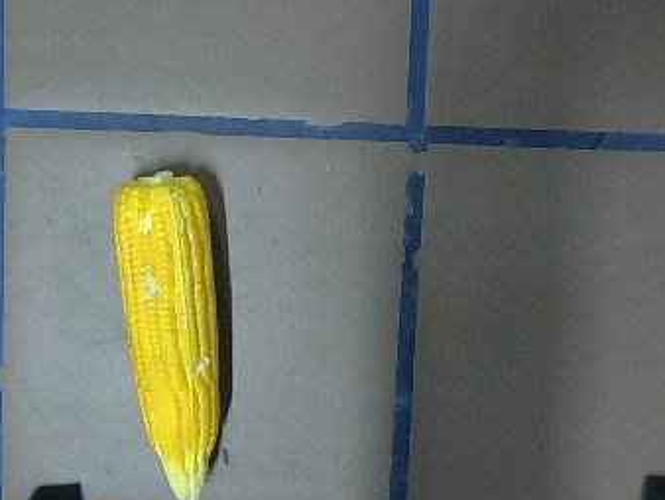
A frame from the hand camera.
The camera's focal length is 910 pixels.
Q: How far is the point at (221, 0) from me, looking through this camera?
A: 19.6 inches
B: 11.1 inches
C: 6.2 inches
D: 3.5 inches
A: A
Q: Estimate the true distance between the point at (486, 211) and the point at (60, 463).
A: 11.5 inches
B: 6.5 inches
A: A
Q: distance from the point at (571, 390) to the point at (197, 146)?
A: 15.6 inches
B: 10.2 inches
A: B
